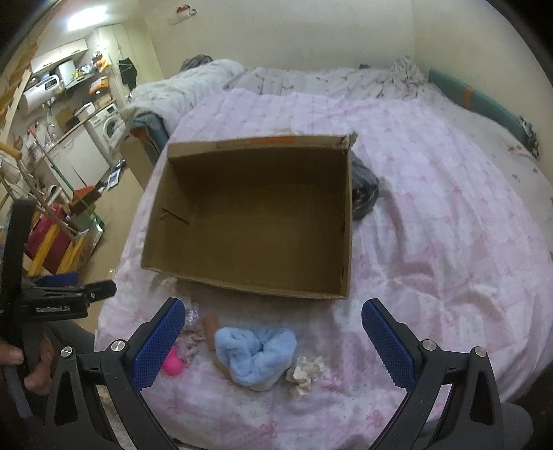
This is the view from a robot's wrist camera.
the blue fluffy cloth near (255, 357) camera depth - 21.2 cm
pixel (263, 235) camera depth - 34.4 cm
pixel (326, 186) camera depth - 34.0 cm
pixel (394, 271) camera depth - 29.5 cm
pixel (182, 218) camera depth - 35.9 cm
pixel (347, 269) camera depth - 21.9 cm
